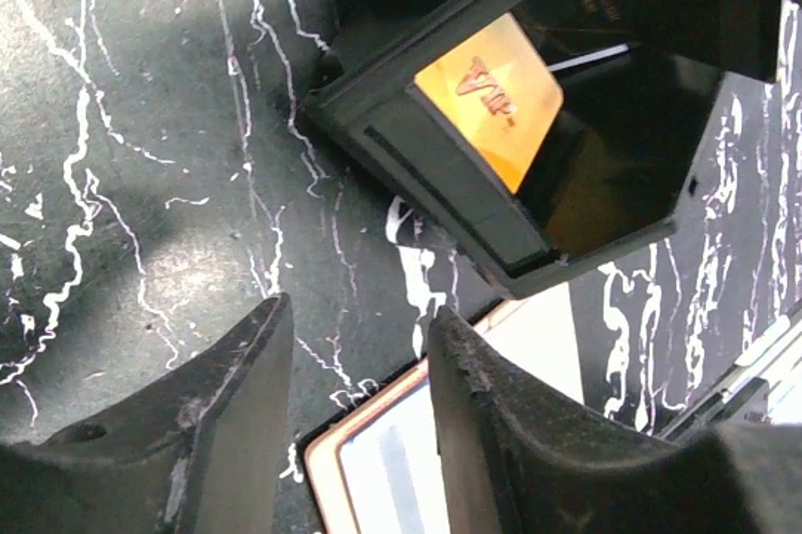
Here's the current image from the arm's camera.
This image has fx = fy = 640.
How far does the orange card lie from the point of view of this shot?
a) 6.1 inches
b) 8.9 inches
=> b)
